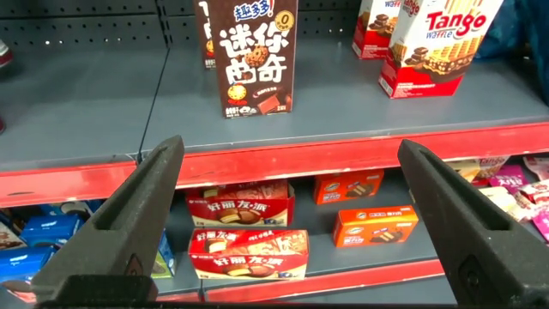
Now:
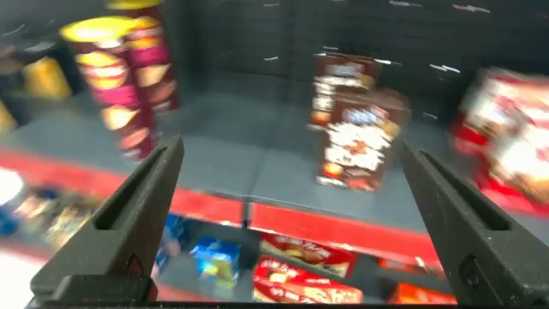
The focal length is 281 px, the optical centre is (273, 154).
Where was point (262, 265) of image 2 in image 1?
[197, 239]
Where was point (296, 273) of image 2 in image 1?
[235, 236]
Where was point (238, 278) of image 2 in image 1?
[174, 266]
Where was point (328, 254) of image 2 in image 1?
[265, 207]
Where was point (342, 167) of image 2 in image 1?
[245, 87]
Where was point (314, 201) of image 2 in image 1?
[224, 136]
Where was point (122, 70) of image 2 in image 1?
out of view
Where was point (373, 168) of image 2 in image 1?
[278, 78]
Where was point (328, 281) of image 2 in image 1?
[270, 233]
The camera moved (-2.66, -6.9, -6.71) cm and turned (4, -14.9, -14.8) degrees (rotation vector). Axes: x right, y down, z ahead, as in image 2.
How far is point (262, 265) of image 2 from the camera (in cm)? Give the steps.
Match in image 1: (197, 239)
Lens distortion: small
Without the rotation = (197, 239) rotated by (-4, 14.9, 14.8) degrees = (249, 244)
Shift in y = 244 − 265 = -21 px
Pixels from centre = 244 − 154 = 90 px
Depth = (focal length × move down − pixels from centre × move ahead) / shift = (281 × (-6.9) − 90 × (-6.71)) / (-21) = (-1938.9 − (-603.9)) / (-21) = -1335 / (-21) = 63.6 cm
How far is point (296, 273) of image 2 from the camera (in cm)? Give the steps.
Match in image 1: (235, 236)
Lens distortion: small
Without the rotation = (235, 236) rotated by (-4, 14.9, 14.8) degrees = (285, 253)
Shift in y = 253 − 273 = -20 px
Pixels from centre = 253 − 154 = 99 px
Depth = (focal length × move down − pixels from centre × move ahead) / shift = (281 × (-6.9) − 99 × (-6.71)) / (-20) = (-1938.9 − (-664.29)) / (-20) = -1274.61 / (-20) = 63.7 cm
